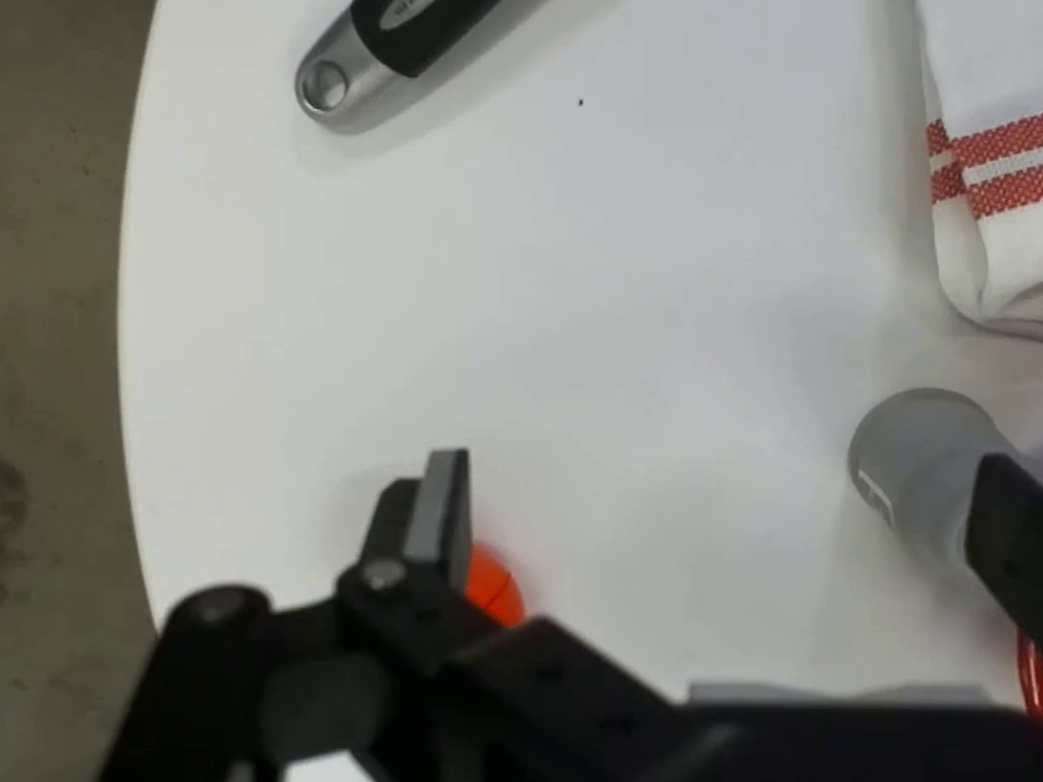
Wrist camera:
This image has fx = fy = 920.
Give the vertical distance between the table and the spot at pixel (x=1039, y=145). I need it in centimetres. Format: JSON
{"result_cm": 3.3}

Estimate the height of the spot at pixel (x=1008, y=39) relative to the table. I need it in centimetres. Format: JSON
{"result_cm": 2.5}

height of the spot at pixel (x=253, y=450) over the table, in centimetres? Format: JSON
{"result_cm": 0.0}

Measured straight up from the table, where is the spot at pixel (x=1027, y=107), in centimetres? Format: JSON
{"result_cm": 2.8}

